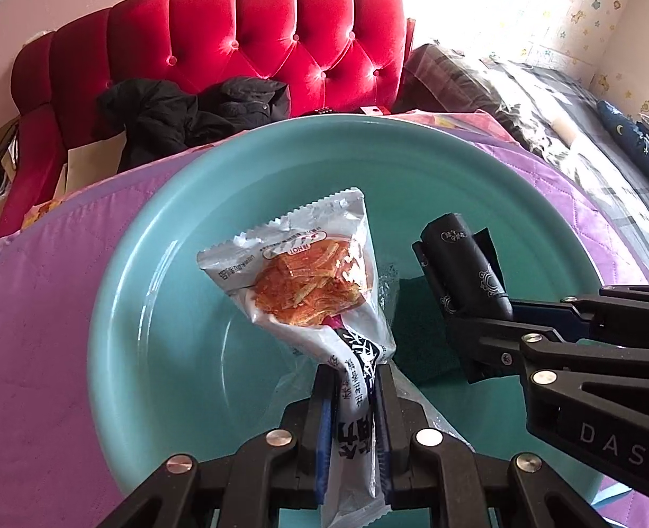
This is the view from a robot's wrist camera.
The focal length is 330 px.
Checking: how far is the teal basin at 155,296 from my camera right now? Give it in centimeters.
approximately 14.8 centimeters
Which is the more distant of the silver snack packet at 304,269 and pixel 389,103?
pixel 389,103
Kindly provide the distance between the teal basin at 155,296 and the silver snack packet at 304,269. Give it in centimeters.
approximately 8.6 centimeters
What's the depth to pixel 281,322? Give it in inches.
approximately 4.3 inches
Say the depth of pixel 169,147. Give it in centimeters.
approximately 64.5 centimeters
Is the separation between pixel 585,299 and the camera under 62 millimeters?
no
